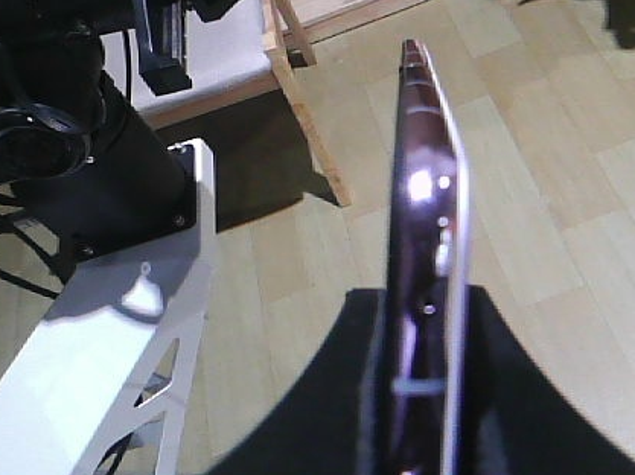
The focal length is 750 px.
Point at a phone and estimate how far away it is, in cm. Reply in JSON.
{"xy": [431, 186], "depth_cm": 10.5}
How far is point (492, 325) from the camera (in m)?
0.101
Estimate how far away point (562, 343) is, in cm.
124.0
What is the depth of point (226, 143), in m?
1.691
